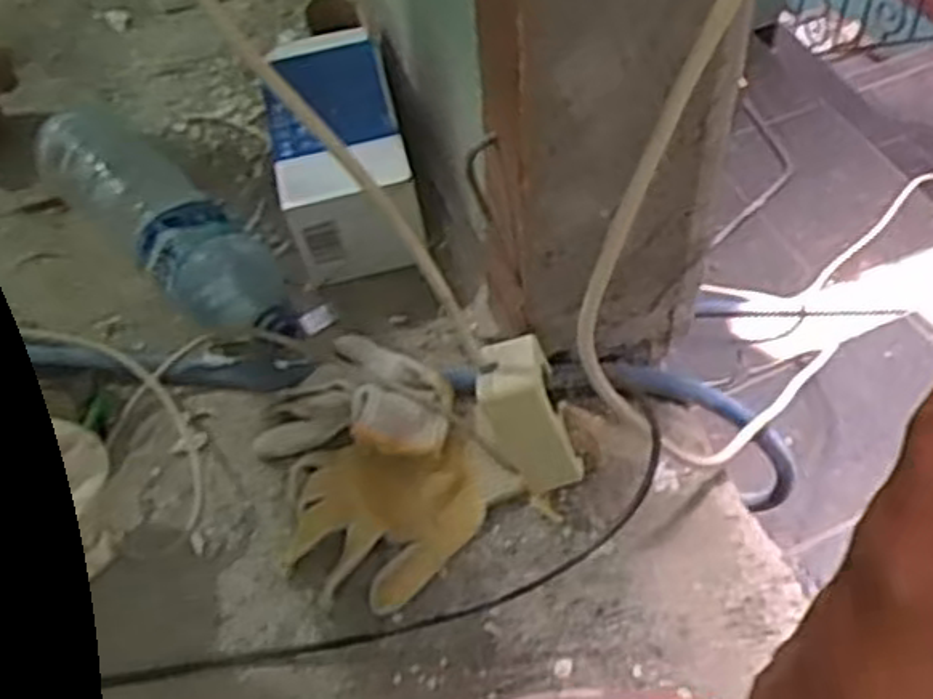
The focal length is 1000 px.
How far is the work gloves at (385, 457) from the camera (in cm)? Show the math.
Edge pixels: (453, 391), (284, 562)
True size ≈ 17.6 cm
Apparent size = √((453 - 284)² + (562 - 391)²) = 240 px
Depth = focal length × true size / apparent size = 1000 × 17.6 / 240 = 73.3 cm
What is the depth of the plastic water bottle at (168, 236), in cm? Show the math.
Edge pixels: (54, 114), (294, 337)
True size ≈ 27.9 cm
Apparent size = √((294 - 54)² + (337 - 114)²) = 328 px
Depth = focal length × true size / apparent size = 1000 × 27.9 / 328 = 85.1 cm
